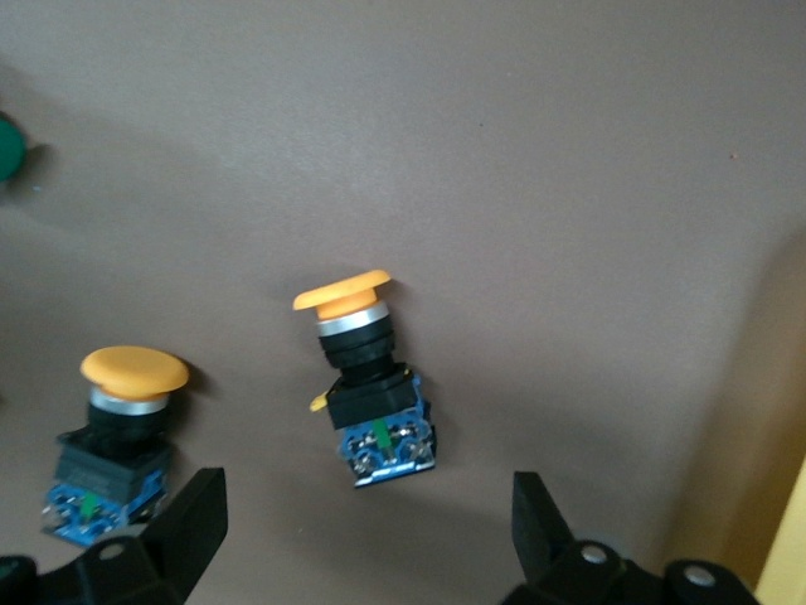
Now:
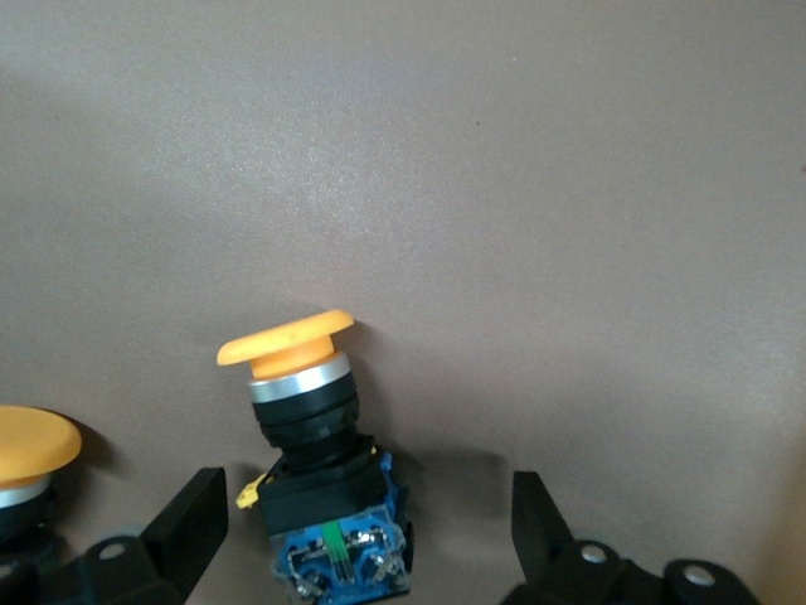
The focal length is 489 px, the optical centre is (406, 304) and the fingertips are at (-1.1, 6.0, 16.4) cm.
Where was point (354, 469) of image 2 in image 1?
[394, 383]
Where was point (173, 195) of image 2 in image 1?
[247, 185]
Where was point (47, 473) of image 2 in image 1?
[167, 392]
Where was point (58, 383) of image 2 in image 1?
[166, 330]
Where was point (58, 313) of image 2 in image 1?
[163, 277]
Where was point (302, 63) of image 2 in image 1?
[344, 79]
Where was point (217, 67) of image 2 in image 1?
[278, 84]
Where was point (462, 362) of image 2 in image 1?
[471, 308]
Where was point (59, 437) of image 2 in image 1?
[174, 368]
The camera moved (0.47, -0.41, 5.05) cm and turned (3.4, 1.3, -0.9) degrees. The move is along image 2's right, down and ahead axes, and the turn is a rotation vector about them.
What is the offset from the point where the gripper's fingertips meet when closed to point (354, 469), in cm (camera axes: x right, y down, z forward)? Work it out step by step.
Same point in image 1: (394, 383)
Lens distortion: small
With the camera's turn undone = (394, 383) rotated by (-3.4, -1.3, 0.9) degrees = (381, 413)
Disparity in y = 413 - 469 = -56 px
Pixels from centre = 413 - 304 = 109 px
Depth = (focal length * move down - pixels from centre * move ahead) / disparity = (489 * (-0.41) - 109 * 5.05) / (-56) = (-200.49 - 550.45) / (-56) = -750.94 / (-56) = 13.4 cm
Right of the camera = (x - centre x) * depth / focal length = (354 - 406) * 13.4 / 489 = -1.4 cm
Down from the camera = (y - centre y) * depth / focal length = (469 - 304) * 13.4 / 489 = 4.5 cm
From the fingertips = (right, down, depth) - fingertips = (-1.4, 4.5, 13.4) - (-1.1, 6.0, 16.4) = (-0.3, -1.5, -3.0) cm
If I closed now, would that point be between the fingertips? maybe
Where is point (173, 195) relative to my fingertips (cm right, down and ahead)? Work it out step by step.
Same point in image 1: (247, 185)
Lens distortion: small
With the camera's turn undone = (247, 185) rotated by (-3.4, -1.3, 0.9) degrees = (238, 212)
Disparity in x = 238 - 173 = 65 px
Pixels from centre = 238 - 406 = -168 px
Depth = (focal length * move right - pixels from centre * move ahead) / disparity = (489 * 0.47 - (-168) * 5.05) / 65 = (229.83 - (-848.4)) / 65 = 1078.23 / 65 = 16.6 cm
Right of the camera = (x - centre x) * depth / focal length = (173 - 406) * 16.6 / 489 = -7.9 cm
Down from the camera = (y - centre y) * depth / focal length = (195 - 304) * 16.6 / 489 = -3.7 cm
From the fingertips = (right, down, depth) - fingertips = (-7.9, -3.7, 16.6) - (-1.1, 6.0, 16.4) = (-6.8, -9.7, 0.2) cm
If I closed now, would that point be between the fingertips? no
